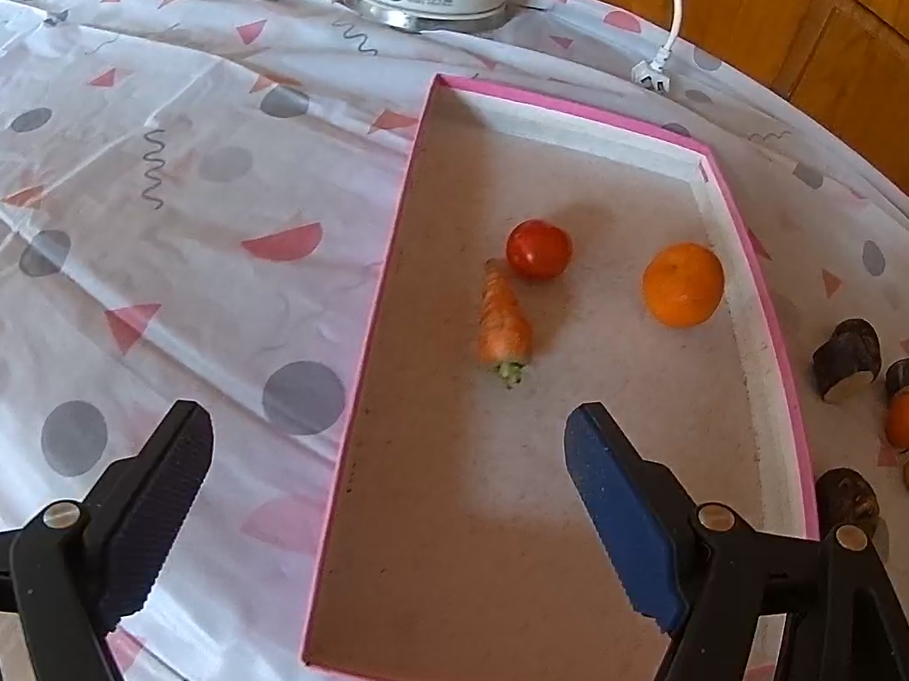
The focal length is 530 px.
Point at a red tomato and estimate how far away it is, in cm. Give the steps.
Pixel: (539, 249)
Opposite edges: (507, 236), (567, 266)
Span in pixels = sqrt((567 - 507)^2 + (266 - 236)^2) = 67 px
True span ≈ 3.0 cm
Depth = focal length * true span / span in pixels = 530 * 3.0 / 67 = 23.7 cm
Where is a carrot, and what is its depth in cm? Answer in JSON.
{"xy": [505, 323], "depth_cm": 19.7}
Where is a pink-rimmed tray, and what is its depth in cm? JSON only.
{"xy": [769, 317], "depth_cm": 20.3}
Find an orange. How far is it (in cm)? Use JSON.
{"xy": [683, 285], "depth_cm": 20.6}
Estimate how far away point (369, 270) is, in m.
0.234
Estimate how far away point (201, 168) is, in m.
0.270
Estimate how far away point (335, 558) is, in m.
0.151
